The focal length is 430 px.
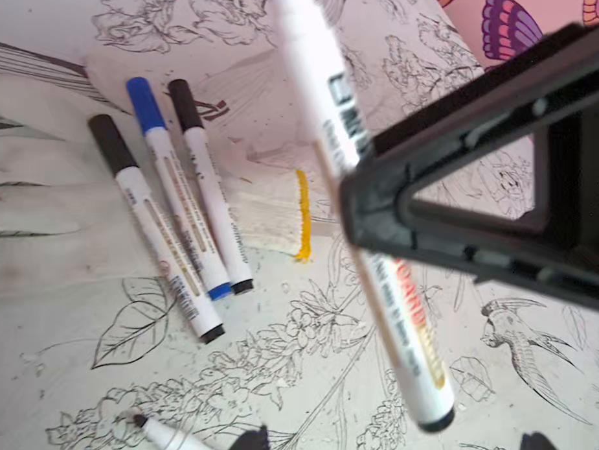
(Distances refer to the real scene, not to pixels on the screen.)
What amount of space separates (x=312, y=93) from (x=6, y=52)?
0.896 ft

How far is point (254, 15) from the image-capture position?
0.421 m

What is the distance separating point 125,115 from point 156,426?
0.174 m

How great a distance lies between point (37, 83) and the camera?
28.5cm

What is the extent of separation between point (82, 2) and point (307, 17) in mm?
307

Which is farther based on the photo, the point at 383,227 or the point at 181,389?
the point at 181,389

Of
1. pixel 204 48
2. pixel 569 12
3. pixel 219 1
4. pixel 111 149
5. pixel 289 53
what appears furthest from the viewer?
pixel 569 12

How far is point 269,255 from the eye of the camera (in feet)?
1.030

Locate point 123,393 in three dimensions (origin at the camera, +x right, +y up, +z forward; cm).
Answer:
(-8.2, -7.7, 24.2)

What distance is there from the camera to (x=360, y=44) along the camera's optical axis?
1.604ft

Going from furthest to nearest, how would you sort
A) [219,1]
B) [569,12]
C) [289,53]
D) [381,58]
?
[569,12] → [381,58] → [219,1] → [289,53]

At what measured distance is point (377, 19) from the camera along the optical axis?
53.2cm

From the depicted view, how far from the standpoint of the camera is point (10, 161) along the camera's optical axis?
10.29 inches

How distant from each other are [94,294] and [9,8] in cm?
18.3

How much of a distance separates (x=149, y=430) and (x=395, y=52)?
450mm

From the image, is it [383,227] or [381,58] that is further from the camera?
[381,58]

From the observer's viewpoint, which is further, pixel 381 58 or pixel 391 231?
pixel 381 58

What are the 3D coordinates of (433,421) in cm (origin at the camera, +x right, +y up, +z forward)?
(3.6, -4.9, 11.3)

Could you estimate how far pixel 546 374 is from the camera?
1.263ft

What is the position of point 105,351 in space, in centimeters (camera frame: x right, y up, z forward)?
(-9.2, -5.9, 24.8)

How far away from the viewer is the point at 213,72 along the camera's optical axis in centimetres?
36.6

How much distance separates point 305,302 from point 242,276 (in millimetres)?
54

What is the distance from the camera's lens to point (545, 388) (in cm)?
37.7
